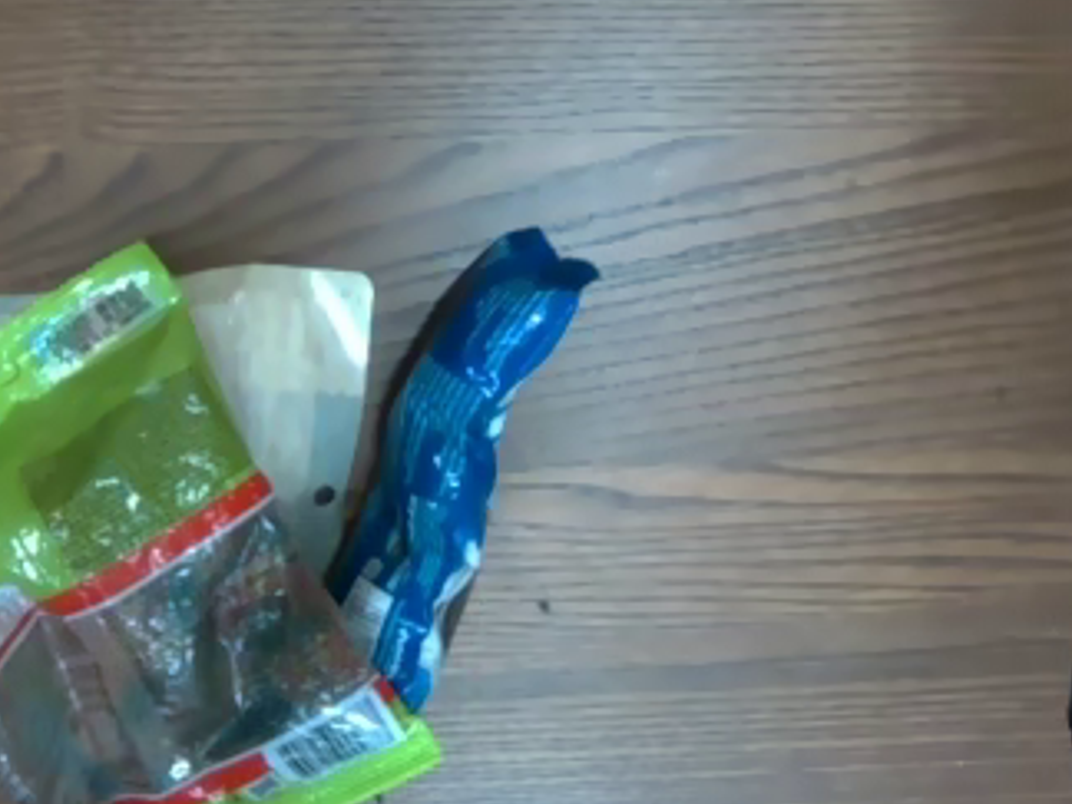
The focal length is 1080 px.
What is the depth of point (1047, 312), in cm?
40.4
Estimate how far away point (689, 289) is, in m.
0.394
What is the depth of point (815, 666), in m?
0.397
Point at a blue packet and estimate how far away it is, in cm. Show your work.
Position in the image: (504, 312)
Edge pixels: (369, 652), (537, 231)
Size in pixels = sqrt((537 - 369)**2 + (652 - 231)**2) = 453 px
Actual size ~ 15.1 cm
Depth = focal length * actual size / size in pixels = 1080 * 15.1 / 453 = 36.0 cm
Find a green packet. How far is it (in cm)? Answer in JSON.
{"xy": [173, 709], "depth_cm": 31.8}
